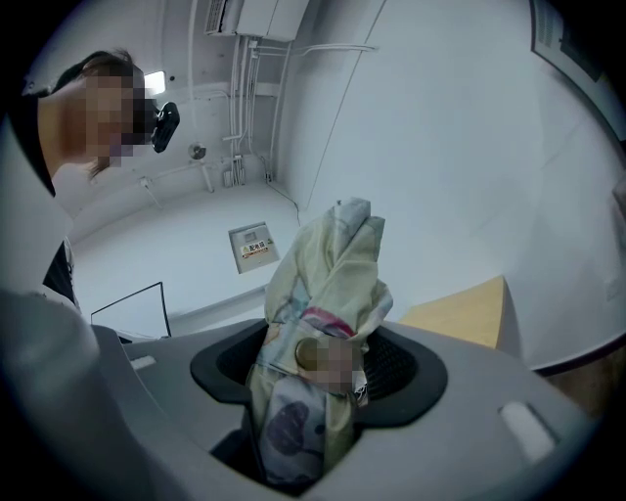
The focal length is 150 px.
The camera's distance to the folded pale yellow-green fabric umbrella at x=328, y=293 comes out to 3.3 inches.
The point at x=260, y=278 and the folded pale yellow-green fabric umbrella at x=328, y=293 are 57.5 inches apart.
The point at x=393, y=144 has a depth from the camera of 25.6 inches.
Comparing how far the point at x=209, y=294 and the point at x=294, y=258 are from the camera, the nearer is the point at x=294, y=258.
From the camera's viewpoint, the closer of the point at x=445, y=206 and the point at x=345, y=319 is the point at x=345, y=319.
